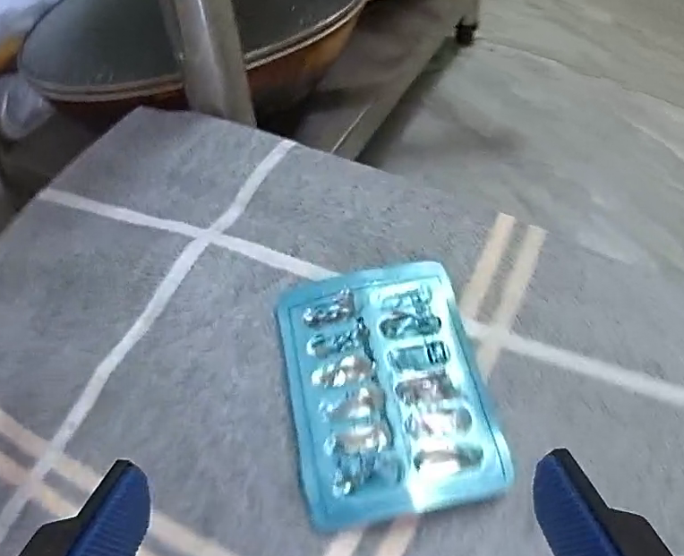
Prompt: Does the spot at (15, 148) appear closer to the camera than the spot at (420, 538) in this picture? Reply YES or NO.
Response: NO

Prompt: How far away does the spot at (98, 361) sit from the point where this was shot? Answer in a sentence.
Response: Looking through the camera, the spot at (98, 361) is about 8.3 inches away.

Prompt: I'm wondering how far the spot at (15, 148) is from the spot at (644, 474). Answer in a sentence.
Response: From the spot at (644, 474) to the spot at (15, 148) it is 24.1 inches.

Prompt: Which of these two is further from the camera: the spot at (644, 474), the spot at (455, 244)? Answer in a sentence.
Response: Seen from the camera, of the spot at (644, 474) and the spot at (455, 244) the further one is the spot at (455, 244).

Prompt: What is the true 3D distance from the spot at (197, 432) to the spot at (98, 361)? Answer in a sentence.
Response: The spot at (98, 361) lies at a distance from the spot at (197, 432) of about 2.2 inches.

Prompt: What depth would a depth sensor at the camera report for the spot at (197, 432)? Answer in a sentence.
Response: The camera's distance to the spot at (197, 432) comes out to 7.5 inches.

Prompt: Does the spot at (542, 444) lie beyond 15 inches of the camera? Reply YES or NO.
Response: NO

